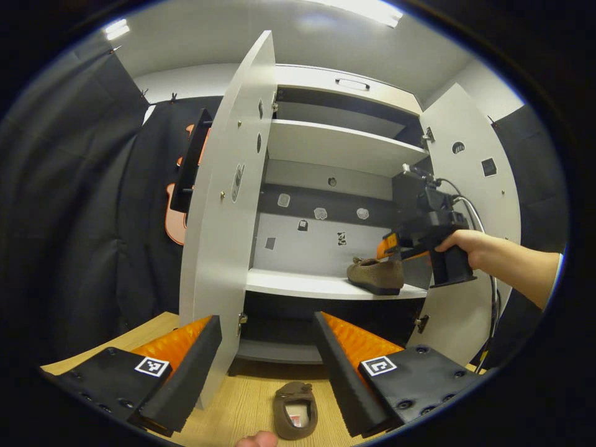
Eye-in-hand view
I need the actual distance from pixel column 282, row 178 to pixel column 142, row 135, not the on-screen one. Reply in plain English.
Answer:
The Euclidean distance from pixel column 282, row 178 to pixel column 142, row 135 measures 0.828 m.
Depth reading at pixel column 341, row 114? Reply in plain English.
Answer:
Pixel column 341, row 114 is at a depth of 0.601 m.
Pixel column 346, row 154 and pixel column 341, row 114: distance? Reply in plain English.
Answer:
As the crow flies, pixel column 346, row 154 to pixel column 341, row 114 is 0.179 m.
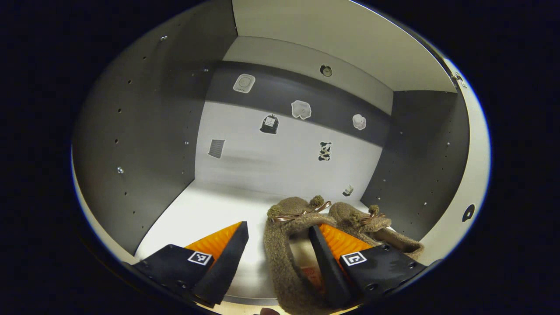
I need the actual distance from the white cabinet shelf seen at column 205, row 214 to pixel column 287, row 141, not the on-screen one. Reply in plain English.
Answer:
The Euclidean distance from the white cabinet shelf seen at column 205, row 214 to pixel column 287, row 141 measures 0.241 m.
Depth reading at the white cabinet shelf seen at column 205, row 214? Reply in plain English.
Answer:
The white cabinet shelf seen at column 205, row 214 is at a depth of 0.210 m.
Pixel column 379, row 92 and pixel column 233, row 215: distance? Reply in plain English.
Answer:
As the crow flies, pixel column 379, row 92 to pixel column 233, row 215 is 0.515 m.
